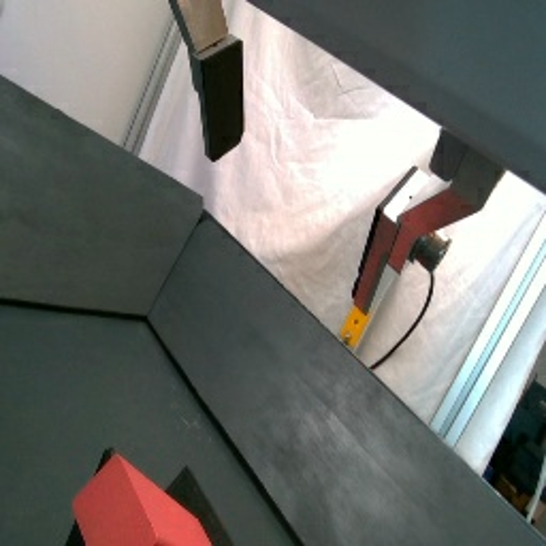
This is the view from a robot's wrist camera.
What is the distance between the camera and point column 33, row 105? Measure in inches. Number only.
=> 16.9
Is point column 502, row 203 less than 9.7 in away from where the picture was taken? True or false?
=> false
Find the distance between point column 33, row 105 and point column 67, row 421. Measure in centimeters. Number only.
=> 31.3
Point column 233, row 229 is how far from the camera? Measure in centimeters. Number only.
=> 73.8
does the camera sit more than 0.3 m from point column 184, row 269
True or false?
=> true
